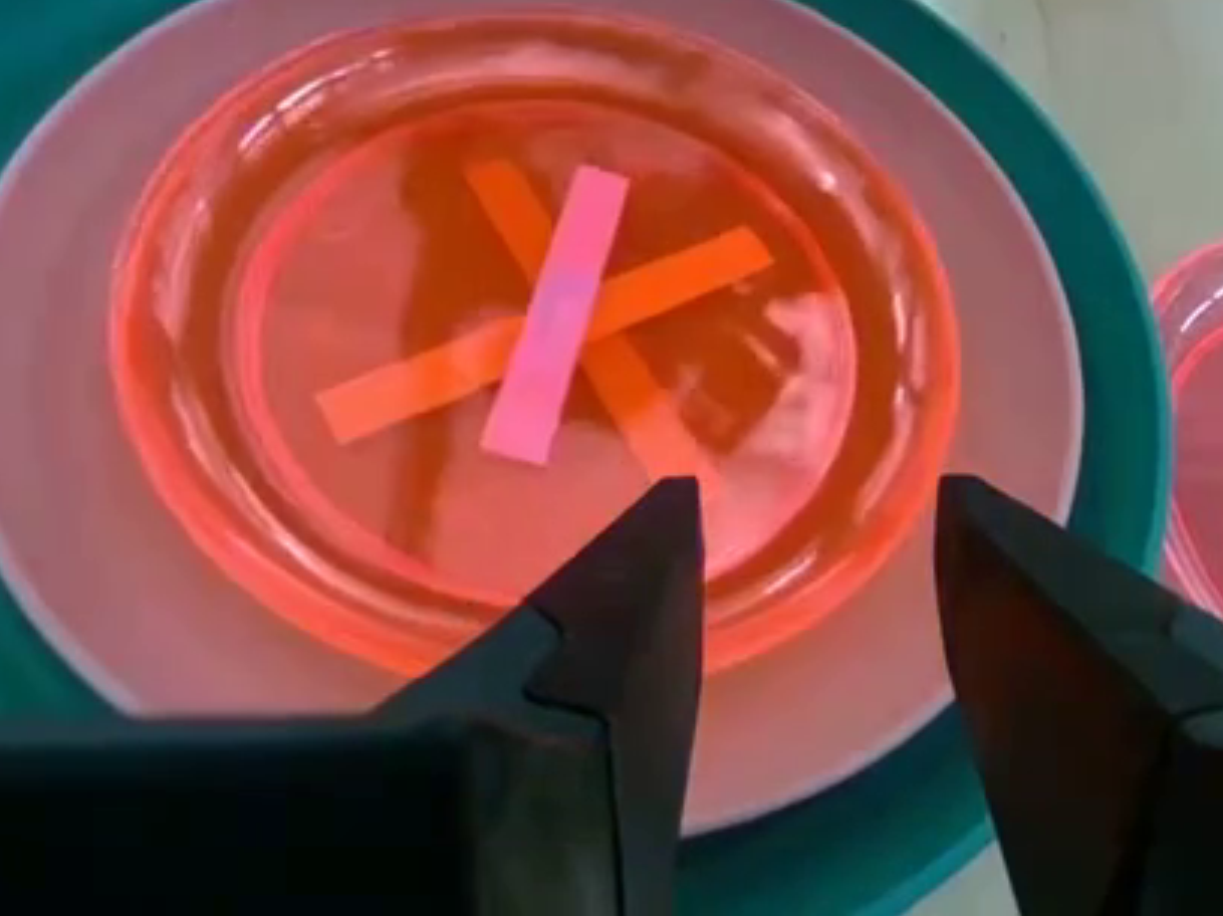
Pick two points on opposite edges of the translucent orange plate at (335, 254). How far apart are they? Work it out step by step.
True size: about 15.1 cm
Edge pixels: (112, 350), (952, 333)
Apparent size = sqrt((952 - 112)^2 + (350 - 333)^2) = 840 px
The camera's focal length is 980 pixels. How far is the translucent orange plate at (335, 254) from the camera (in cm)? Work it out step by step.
Distance = focal length * true size / apparent size = 980 * 15.1 / 840 = 17.6 cm
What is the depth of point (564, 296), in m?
0.201
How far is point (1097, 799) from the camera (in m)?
0.070
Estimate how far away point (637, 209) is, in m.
0.210
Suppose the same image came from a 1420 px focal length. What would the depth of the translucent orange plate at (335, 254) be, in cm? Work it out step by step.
Distance = focal length * true size / apparent size = 1420 * 15.1 / 840 = 25.5 cm
